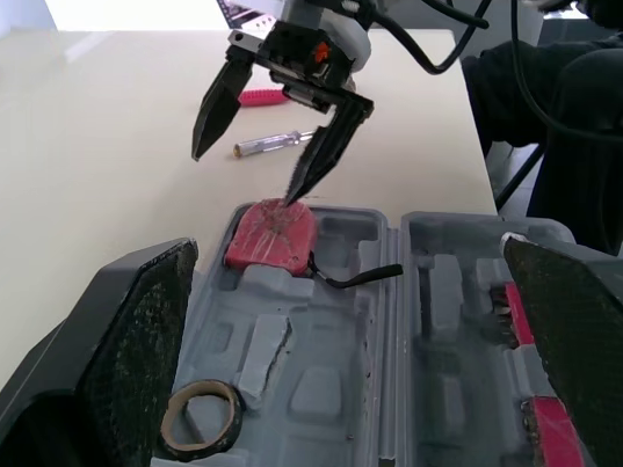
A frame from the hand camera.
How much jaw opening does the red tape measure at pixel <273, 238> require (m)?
0.057 m

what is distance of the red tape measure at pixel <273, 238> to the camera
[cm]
32.5 cm

